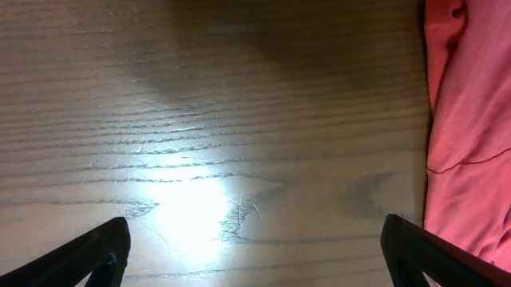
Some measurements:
- fingertip move to the red cloth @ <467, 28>: Right by 0.11 metres, up by 0.07 metres and forward by 0.08 metres.
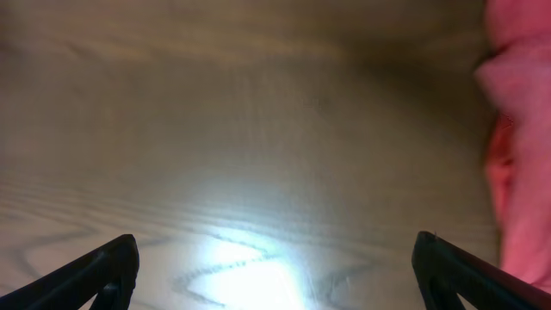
- fingertip move to the red cloth @ <513, 76>: Right by 0.19 metres, up by 0.04 metres and forward by 0.15 metres.
